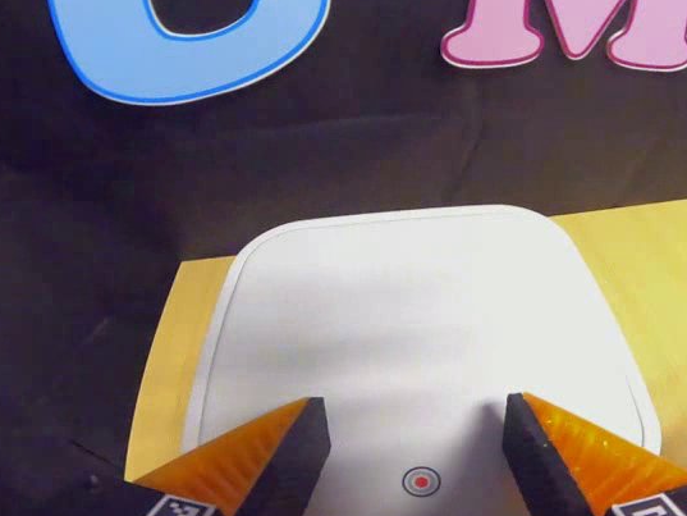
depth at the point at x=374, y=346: 20 cm
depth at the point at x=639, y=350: 43 cm
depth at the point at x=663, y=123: 44 cm
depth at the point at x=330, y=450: 16 cm
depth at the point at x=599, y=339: 17 cm
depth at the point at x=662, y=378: 39 cm
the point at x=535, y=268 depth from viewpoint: 22 cm
